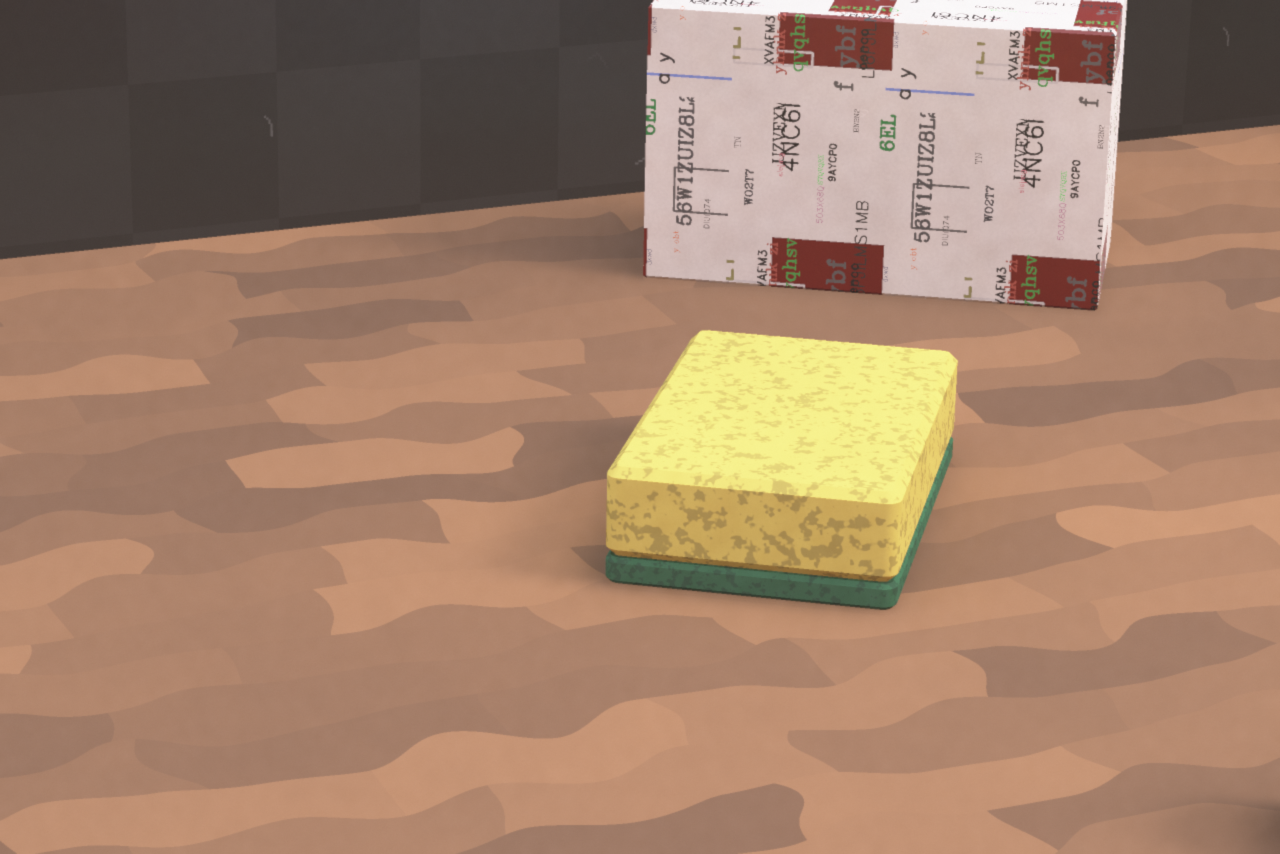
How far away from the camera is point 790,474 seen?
74.0 cm

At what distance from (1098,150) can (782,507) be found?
0.220 metres

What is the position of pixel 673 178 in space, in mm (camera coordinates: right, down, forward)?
(9, -66, 939)

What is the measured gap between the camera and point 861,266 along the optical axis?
36.94 inches

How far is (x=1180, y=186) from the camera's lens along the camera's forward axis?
1.044 meters

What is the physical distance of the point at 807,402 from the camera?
2.567 feet

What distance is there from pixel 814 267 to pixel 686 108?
0.055m

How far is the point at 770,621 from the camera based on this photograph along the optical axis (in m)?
0.733

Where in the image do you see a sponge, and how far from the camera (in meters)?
[783,470], 0.742 meters

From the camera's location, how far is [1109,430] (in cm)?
84.6

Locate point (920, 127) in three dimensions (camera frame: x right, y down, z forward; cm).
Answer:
(7.3, -7.8, 92.2)

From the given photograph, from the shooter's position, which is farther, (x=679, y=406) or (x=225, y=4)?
(x=225, y=4)

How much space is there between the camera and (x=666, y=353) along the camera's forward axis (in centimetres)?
89.3

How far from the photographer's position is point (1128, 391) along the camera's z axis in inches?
34.34

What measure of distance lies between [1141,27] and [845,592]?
1.708 feet

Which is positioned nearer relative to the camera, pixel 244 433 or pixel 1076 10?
pixel 244 433

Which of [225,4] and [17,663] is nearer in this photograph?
[17,663]

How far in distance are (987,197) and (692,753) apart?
0.958 ft
